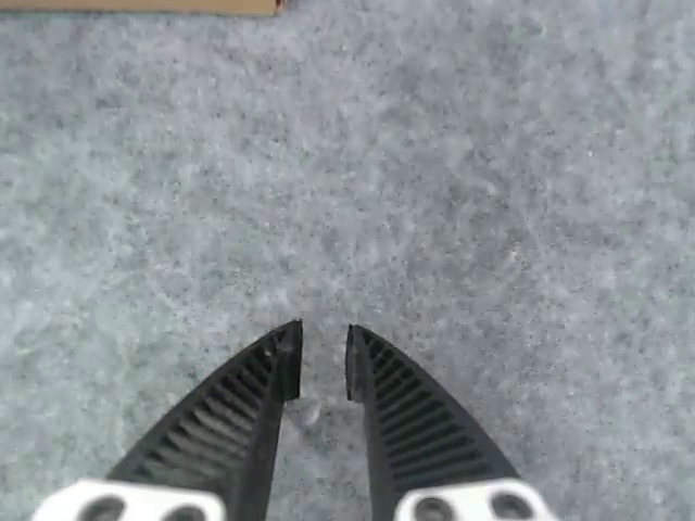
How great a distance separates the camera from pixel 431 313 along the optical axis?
14.2 cm

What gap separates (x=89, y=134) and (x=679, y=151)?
179 mm

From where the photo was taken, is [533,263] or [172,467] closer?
[172,467]

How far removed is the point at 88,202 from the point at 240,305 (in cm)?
5.0

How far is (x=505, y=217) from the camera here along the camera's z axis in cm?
14.8

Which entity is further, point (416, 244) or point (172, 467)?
point (416, 244)

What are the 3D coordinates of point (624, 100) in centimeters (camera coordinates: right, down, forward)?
(8.5, -5.1, 15.6)

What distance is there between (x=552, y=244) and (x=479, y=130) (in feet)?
0.135

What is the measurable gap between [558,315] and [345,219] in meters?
0.070

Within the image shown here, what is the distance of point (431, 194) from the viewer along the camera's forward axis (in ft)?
0.477

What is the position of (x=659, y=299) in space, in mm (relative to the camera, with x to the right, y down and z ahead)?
(93, 12, 152)

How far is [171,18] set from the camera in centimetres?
14.1

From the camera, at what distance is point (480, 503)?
0.075 m

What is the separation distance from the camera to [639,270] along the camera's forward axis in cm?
15.2

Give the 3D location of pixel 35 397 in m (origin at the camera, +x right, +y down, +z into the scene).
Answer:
(-0.084, 0.036, 0.128)

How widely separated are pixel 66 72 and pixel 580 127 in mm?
152

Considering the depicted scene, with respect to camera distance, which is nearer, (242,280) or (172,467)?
(172,467)

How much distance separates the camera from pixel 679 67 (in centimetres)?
16.0

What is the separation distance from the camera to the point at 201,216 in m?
0.137

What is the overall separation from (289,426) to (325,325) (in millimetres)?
29

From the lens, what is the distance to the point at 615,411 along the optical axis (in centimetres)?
14.7
